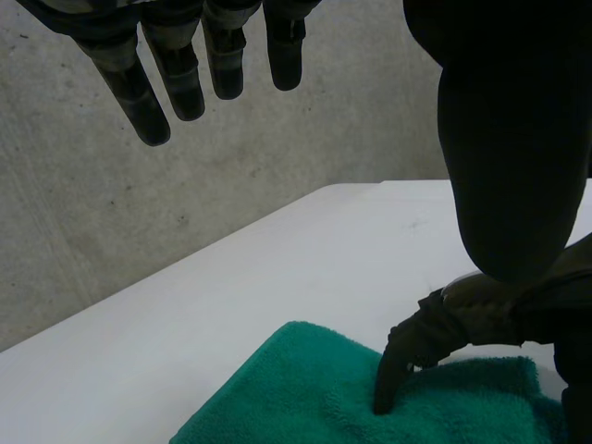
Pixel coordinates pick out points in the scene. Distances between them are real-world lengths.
(1) Distance, point 391,222 to point 192,205? Answer in a sentence.
Solution: The actual distance between point 391,222 and point 192,205 is close to 39.6 centimeters.
(2) how far between point 227,314 and point 555,414
Answer in a sentence.
Solution: Going straight from point 227,314 to point 555,414 covers 35.5 centimeters.
(3) Please compute the straight-line distance between point 299,130 and point 79,140. Answer in a sentence.
Solution: distance from point 299,130 to point 79,140 is roughly 50.9 centimeters
(4) Depth estimate for point 391,222, please. Answer in a sentence.
Solution: The z-distance from the camera to point 391,222 is 63.0 centimeters.
(5) Report the depth value at point 299,130. Answer in a sentence.
Solution: From where the picture was taken, point 299,130 is about 93.4 centimeters away.
(6) What's the depth to point 227,314? Answer in a sentence.
Solution: The distance between the lens and point 227,314 is 47.3 centimeters.
(7) what depth is point 79,140 at
Answer in a sentence.
Solution: Point 79,140 lies at roughly 59.3 centimeters from the camera.
